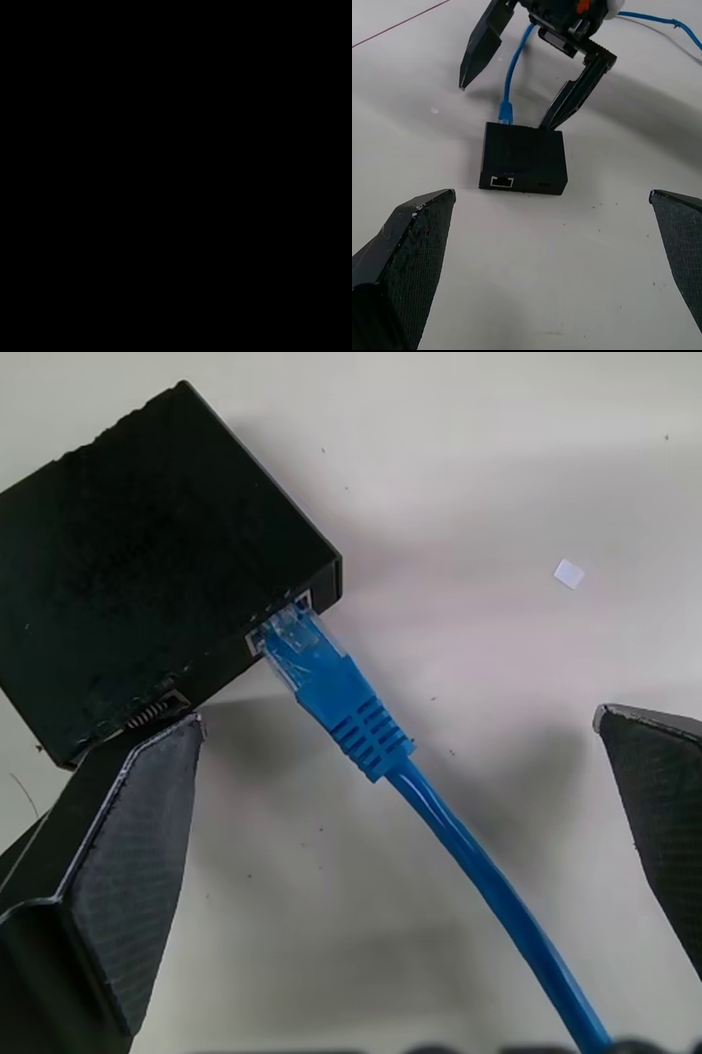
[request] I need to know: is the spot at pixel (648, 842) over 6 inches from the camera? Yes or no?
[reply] No
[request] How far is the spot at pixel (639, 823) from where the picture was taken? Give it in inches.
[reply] 3.4 inches
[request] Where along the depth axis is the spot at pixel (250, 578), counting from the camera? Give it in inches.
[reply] 3.7 inches
